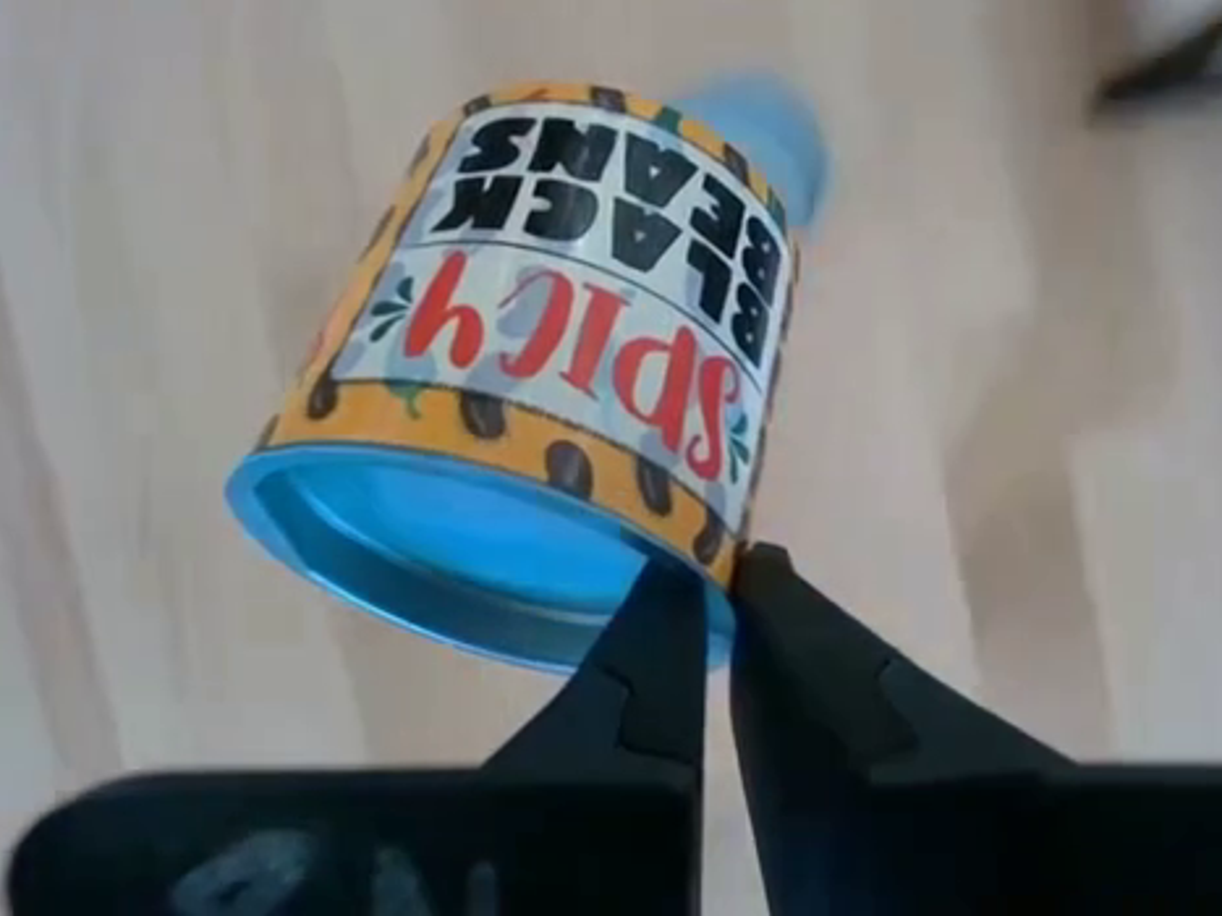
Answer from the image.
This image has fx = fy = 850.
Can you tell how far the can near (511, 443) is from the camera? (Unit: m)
about 0.084 m
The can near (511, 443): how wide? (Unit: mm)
about 54 mm
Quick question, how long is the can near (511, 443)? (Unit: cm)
about 8.3 cm
